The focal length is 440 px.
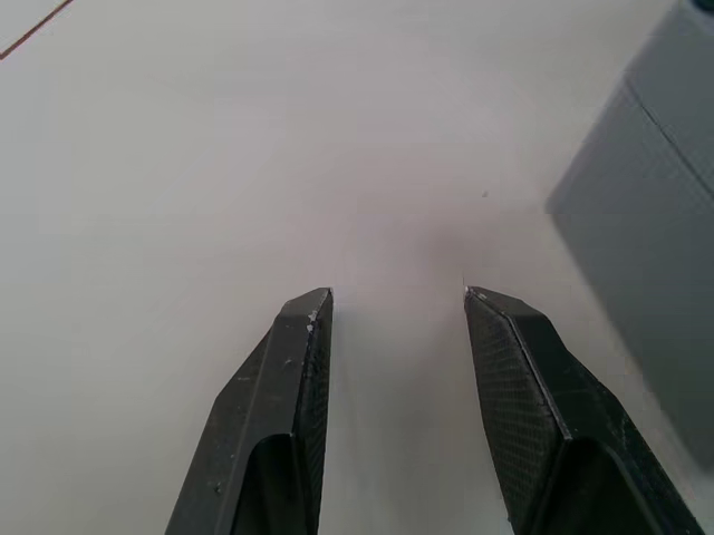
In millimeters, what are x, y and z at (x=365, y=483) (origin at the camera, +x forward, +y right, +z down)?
(85, 2, 42)

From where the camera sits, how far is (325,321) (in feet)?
0.264

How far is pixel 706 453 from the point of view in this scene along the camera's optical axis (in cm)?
8.8

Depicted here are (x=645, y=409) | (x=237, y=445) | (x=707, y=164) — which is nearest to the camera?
(x=237, y=445)

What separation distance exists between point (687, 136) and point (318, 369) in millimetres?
79

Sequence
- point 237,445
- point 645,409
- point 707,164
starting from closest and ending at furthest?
point 237,445
point 707,164
point 645,409

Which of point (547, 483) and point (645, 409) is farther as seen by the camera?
point (645, 409)

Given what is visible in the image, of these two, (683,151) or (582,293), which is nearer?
(683,151)

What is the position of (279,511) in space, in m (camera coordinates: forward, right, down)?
(0.061, -0.011, 0.034)

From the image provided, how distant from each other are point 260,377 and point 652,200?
8.4cm

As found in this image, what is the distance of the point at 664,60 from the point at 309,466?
96 millimetres

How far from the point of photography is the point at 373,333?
0.333ft

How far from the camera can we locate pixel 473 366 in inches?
3.88

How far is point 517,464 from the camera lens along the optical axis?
0.067m

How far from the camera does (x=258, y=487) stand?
2.24 inches

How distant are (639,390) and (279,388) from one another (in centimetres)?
8.7

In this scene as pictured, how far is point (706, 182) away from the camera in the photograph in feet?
0.254

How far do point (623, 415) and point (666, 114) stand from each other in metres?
0.060

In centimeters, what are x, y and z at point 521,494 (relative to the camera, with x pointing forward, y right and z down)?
(6.5, 2.5, 3.4)

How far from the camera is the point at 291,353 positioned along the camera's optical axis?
2.64 inches

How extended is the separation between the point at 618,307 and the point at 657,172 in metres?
0.032

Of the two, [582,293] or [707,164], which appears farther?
[582,293]

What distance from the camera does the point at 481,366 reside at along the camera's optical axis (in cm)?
8.5
